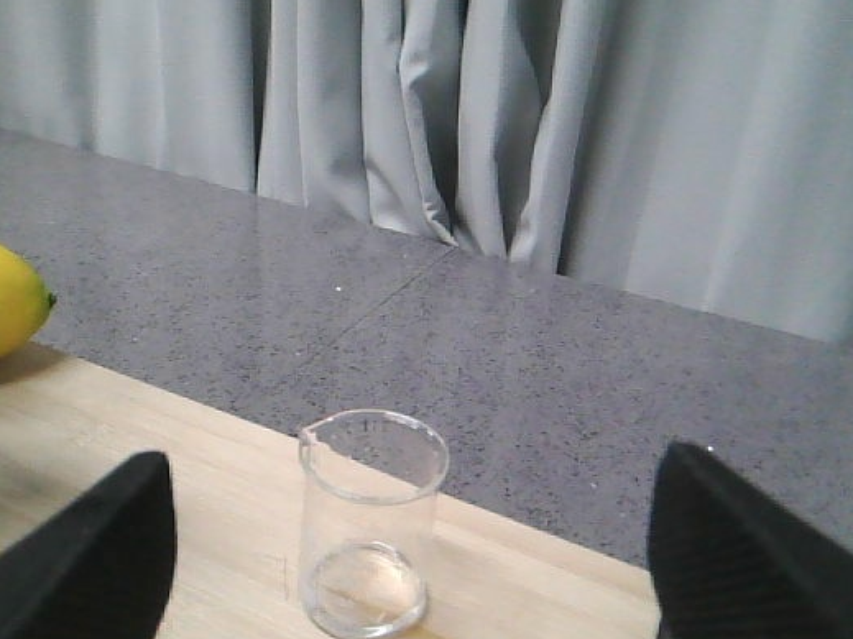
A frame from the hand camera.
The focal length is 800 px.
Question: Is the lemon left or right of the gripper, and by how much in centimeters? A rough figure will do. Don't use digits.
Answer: Left: nineteen centimetres.

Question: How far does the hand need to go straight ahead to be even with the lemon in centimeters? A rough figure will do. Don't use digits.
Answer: Twenty-five centimetres.

